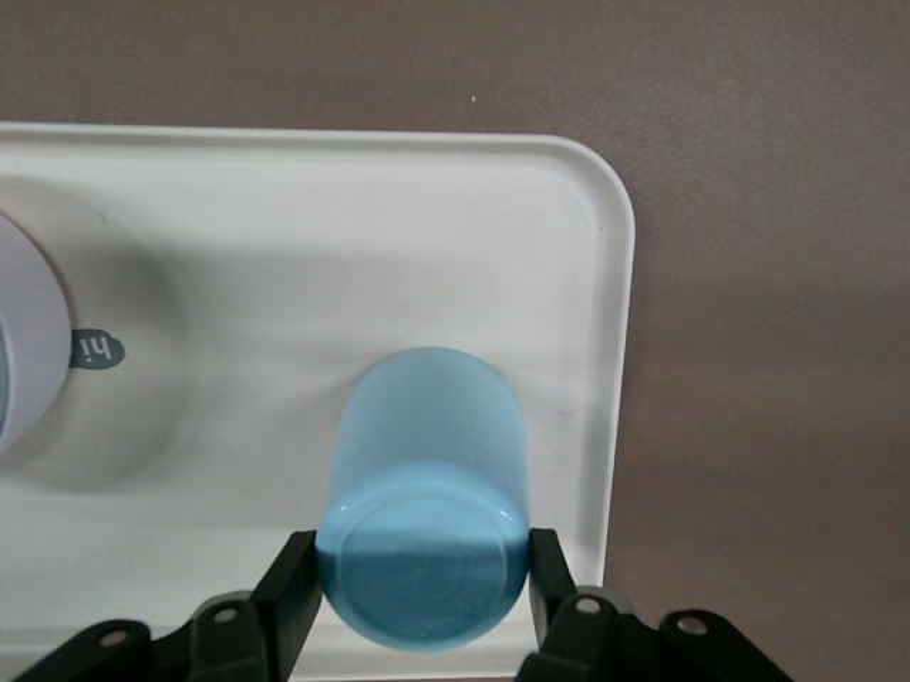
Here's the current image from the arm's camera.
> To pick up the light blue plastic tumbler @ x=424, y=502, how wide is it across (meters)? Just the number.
0.054
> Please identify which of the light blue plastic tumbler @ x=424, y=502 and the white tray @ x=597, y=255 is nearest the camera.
light blue plastic tumbler
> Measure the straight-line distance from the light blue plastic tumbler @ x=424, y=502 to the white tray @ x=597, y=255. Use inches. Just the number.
4.5
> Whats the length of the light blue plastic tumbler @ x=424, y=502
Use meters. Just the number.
0.100
